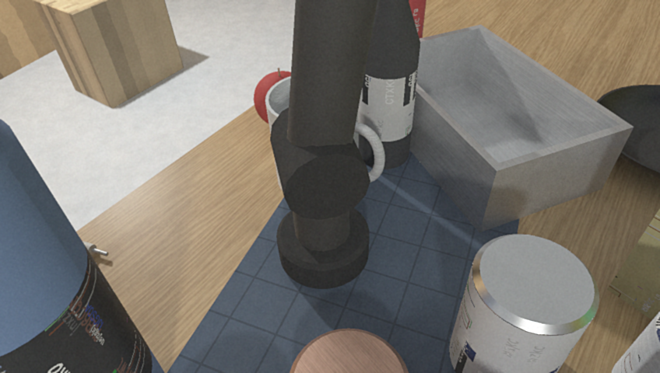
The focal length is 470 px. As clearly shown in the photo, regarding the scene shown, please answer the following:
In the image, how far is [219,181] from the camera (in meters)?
0.52

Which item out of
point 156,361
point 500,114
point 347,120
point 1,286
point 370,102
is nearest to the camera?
point 1,286

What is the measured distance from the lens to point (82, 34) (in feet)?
6.70

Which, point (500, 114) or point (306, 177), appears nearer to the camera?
point (306, 177)

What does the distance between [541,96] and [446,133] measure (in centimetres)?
14.8

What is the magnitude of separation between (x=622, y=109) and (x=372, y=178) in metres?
0.34

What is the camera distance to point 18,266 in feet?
0.65

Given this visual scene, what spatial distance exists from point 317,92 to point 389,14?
16.4 centimetres

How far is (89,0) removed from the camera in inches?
81.54

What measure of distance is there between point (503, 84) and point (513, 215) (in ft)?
0.66

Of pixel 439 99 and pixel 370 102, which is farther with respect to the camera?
pixel 439 99

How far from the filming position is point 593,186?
480 millimetres

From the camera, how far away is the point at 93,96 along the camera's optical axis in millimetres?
2355

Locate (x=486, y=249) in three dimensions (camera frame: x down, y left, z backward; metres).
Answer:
(0.041, -0.101, -0.301)

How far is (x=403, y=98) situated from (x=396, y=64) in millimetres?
40

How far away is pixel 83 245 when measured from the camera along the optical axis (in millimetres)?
253

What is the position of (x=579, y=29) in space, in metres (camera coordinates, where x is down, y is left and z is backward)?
(-0.253, -0.403, -0.753)

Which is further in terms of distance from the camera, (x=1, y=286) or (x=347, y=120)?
(x=347, y=120)

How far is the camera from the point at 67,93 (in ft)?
7.96

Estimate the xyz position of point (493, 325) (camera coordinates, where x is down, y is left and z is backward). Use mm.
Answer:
(83, -98, -279)

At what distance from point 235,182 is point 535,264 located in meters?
0.33

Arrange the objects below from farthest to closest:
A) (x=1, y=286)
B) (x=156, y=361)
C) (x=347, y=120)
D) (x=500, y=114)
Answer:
(x=500, y=114) > (x=156, y=361) > (x=347, y=120) > (x=1, y=286)

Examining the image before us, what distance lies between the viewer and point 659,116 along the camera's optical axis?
0.56 m
